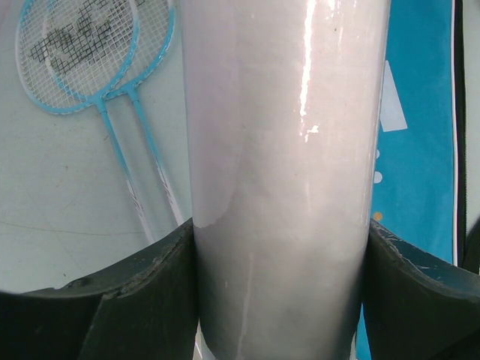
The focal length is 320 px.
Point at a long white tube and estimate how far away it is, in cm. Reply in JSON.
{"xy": [285, 56], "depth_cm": 7.9}
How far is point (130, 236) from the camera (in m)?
0.362
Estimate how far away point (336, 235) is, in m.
0.095
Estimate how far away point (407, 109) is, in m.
0.326
